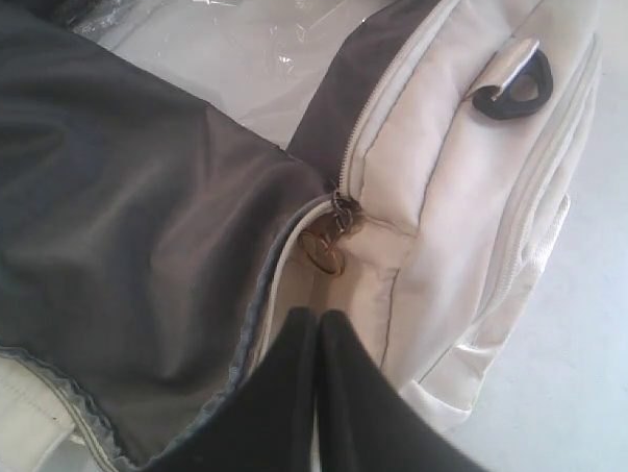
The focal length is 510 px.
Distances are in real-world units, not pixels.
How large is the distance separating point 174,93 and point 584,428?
1.165 ft

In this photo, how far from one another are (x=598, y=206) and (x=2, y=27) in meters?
0.45

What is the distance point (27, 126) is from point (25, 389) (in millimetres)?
173

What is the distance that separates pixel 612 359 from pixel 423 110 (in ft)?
0.85

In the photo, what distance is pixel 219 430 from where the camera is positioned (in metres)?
0.07

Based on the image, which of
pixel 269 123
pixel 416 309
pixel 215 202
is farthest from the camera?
pixel 269 123

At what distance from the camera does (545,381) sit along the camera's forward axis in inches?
14.31

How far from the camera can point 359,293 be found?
234mm

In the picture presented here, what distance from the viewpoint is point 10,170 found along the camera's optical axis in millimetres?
333

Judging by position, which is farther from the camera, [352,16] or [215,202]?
[352,16]

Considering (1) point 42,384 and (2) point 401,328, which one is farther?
(1) point 42,384

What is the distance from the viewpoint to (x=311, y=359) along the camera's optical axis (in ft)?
0.31

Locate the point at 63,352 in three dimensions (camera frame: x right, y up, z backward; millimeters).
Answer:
(-160, -74, -336)

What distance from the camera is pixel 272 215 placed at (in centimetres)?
27.0

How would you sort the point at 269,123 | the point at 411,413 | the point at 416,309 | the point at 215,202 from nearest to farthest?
1. the point at 411,413
2. the point at 416,309
3. the point at 215,202
4. the point at 269,123

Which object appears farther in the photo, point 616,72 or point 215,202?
point 616,72

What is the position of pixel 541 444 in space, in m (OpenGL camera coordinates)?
(0.151, -0.138, -0.351)

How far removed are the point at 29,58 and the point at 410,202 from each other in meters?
0.28

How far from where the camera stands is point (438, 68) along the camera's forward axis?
235mm

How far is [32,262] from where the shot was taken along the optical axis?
1.060 feet

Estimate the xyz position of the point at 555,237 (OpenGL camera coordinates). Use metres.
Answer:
(0.175, -0.001, -0.373)

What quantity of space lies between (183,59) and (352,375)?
36.0 cm

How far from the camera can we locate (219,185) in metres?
0.32
